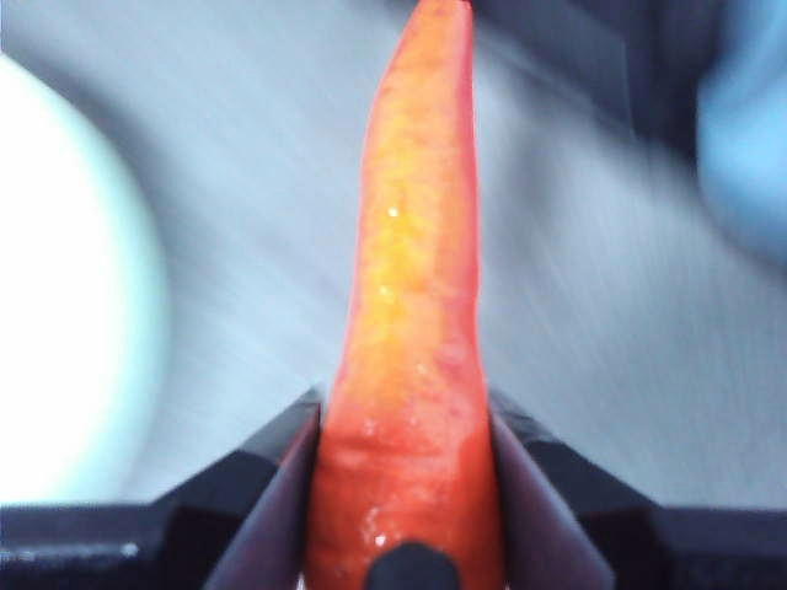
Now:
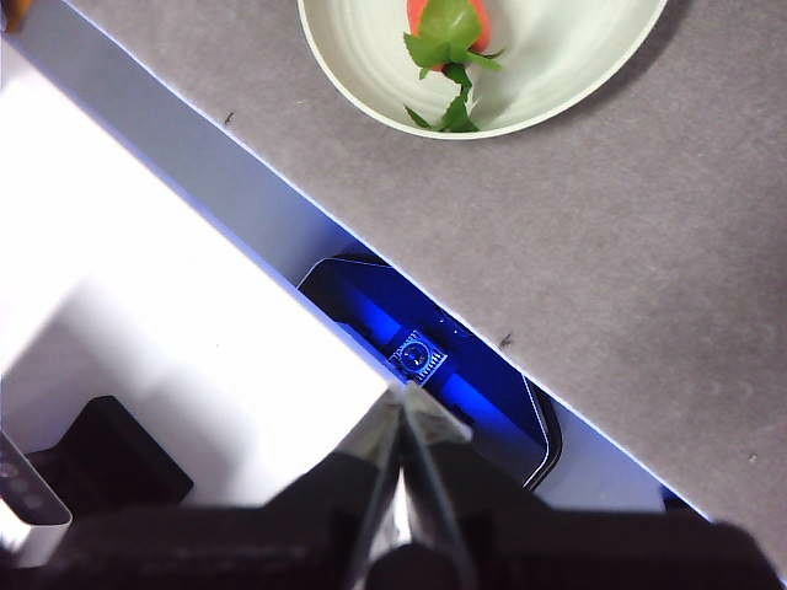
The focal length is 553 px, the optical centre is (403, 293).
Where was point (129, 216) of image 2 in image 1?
out of view
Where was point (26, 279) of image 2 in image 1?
out of view
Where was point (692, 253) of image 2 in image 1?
out of view
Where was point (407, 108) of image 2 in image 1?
out of view
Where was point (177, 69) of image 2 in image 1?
out of view
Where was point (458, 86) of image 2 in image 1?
out of view
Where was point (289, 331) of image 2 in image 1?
out of view
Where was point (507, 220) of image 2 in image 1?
out of view
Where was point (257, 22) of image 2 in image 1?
out of view
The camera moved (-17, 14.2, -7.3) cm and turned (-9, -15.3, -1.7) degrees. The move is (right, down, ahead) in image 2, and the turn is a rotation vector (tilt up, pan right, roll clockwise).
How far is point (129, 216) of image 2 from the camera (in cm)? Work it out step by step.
In image 1: out of view, so can't triangulate
Estimated depth ≈ 37.1 cm
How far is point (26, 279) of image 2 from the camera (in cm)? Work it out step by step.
In image 1: out of view, so can't triangulate
Estimated depth ≈ 39.7 cm
